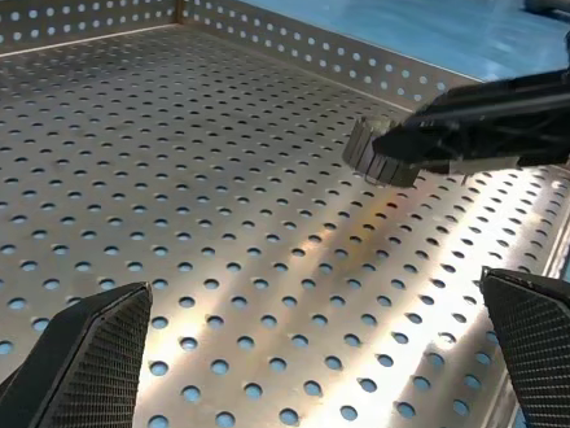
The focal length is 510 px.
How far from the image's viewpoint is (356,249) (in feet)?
0.820

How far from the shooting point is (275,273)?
0.225 meters

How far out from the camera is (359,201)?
28.7cm

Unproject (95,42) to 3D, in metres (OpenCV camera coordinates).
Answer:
(-0.157, -0.143, 0.420)

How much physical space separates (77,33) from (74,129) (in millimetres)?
158

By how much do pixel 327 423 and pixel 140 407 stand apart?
0.201ft

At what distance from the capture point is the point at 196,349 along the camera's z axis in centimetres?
18.4

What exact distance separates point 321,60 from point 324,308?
0.285m

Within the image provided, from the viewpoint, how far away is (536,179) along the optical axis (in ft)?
1.164

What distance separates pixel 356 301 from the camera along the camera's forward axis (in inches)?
8.64

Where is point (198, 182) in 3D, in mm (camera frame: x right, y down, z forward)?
(-46, -17, 274)

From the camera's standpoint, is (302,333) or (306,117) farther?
(306,117)

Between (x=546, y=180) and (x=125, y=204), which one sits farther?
(x=546, y=180)

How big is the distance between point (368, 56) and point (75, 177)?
261mm

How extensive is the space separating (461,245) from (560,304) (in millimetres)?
194

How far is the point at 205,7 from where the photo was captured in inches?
18.83

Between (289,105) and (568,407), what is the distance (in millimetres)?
325

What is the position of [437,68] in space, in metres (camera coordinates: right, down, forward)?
(0.116, -0.111, 0.395)

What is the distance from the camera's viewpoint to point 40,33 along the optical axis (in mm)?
386

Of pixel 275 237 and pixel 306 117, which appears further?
pixel 306 117

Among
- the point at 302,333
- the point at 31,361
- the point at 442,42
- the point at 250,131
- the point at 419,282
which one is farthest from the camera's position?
the point at 442,42

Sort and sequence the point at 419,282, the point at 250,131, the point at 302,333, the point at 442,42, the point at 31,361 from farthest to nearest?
the point at 442,42, the point at 250,131, the point at 419,282, the point at 302,333, the point at 31,361

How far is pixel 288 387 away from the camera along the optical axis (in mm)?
178
